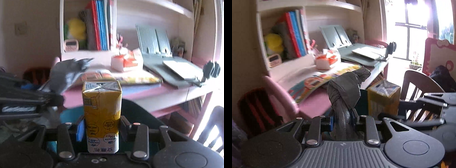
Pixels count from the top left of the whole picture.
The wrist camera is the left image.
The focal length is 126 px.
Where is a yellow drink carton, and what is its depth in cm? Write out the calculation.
Position in the image: (101, 114)
Endpoints: (84, 117), (120, 116)
Span in the image = sqrt((120 - 84)^2 + (117 - 116)^2) = 36 px
True span ≈ 3.5 cm
Distance from the camera = focal length * true span / span in the image = 126 * 3.5 / 36 = 12.2 cm
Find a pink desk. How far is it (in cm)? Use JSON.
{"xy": [141, 94], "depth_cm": 41.6}
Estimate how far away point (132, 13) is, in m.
0.815
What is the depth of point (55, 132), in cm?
8.2
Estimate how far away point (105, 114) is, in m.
0.118
